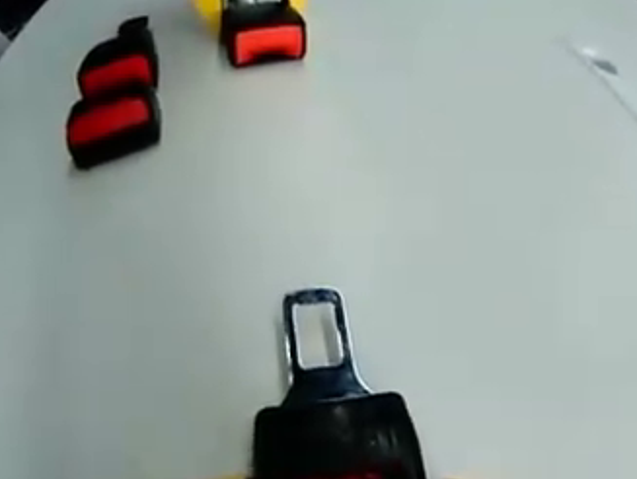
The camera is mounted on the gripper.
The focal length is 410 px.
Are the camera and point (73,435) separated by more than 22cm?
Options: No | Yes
No
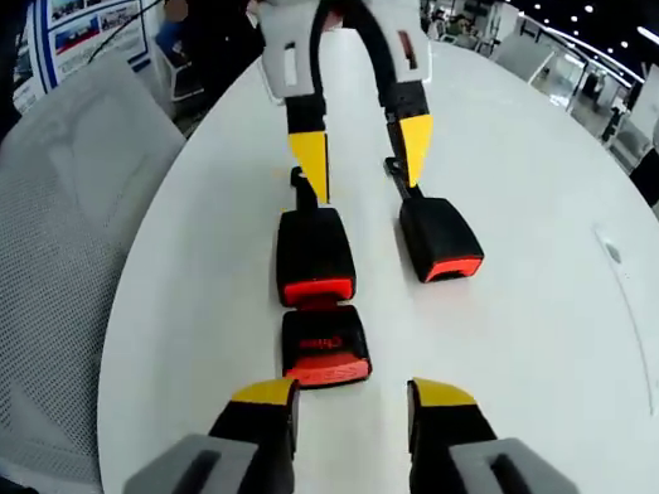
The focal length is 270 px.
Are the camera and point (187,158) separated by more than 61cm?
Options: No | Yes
No
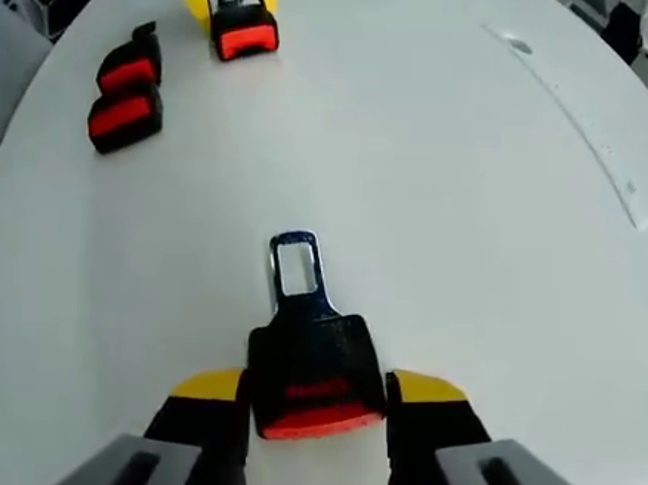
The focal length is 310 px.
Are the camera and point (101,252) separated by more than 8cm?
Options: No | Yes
Yes
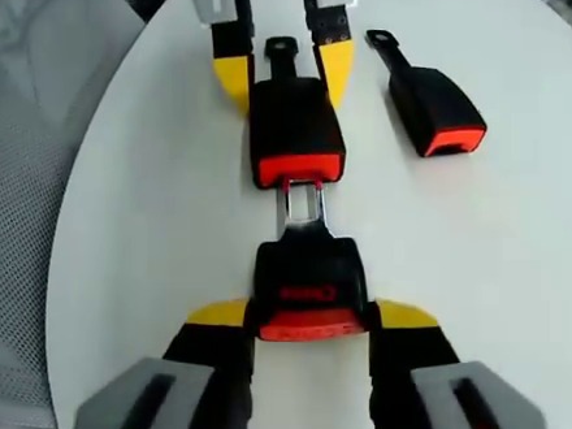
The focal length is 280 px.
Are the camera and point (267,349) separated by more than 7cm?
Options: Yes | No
Yes
